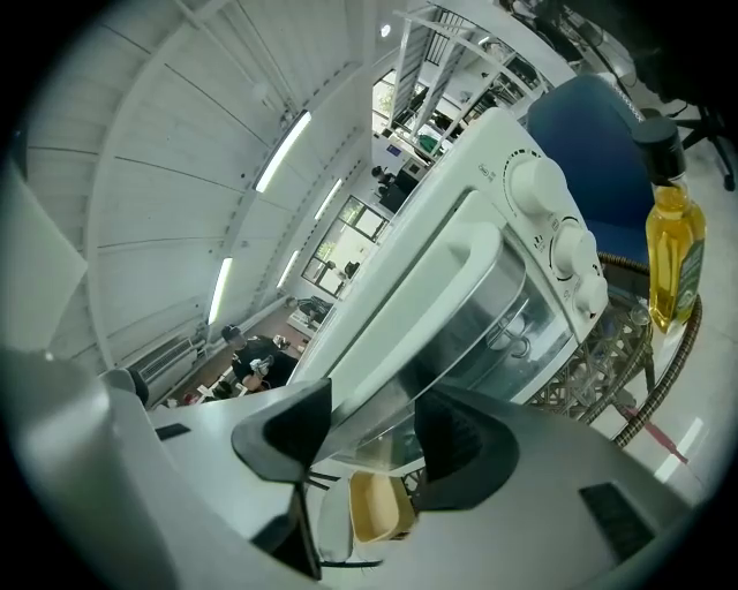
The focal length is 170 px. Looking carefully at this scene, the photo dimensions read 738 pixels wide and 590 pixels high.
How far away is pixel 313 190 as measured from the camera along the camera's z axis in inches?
148.81

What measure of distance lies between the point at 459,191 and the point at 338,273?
180.92 inches

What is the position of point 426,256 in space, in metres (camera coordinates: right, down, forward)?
(0.030, -0.022, 0.094)

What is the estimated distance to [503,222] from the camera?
0.316 feet

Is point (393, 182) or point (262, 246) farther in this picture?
point (262, 246)

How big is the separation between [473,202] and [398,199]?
10.250ft

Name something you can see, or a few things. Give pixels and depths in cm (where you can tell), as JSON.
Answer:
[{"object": "wire table", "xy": [594, 369]}, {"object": "door", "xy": [507, 294]}, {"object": "white handle", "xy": [444, 277], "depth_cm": 9.4}, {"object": "knobs", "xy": [542, 190]}, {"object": "oil bottle", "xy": [671, 249]}]

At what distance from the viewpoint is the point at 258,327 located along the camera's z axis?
3961 millimetres

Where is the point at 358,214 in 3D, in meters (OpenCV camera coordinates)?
(-0.386, -2.148, 4.419)

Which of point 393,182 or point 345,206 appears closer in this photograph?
point 393,182

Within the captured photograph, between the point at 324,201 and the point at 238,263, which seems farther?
the point at 324,201

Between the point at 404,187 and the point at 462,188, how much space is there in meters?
3.141

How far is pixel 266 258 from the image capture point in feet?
12.605

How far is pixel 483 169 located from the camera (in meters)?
0.078

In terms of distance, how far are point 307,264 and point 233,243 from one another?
240.5 cm

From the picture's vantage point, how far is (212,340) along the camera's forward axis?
9.314 feet

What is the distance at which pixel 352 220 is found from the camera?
14.587 feet

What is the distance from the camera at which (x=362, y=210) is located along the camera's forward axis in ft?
14.415
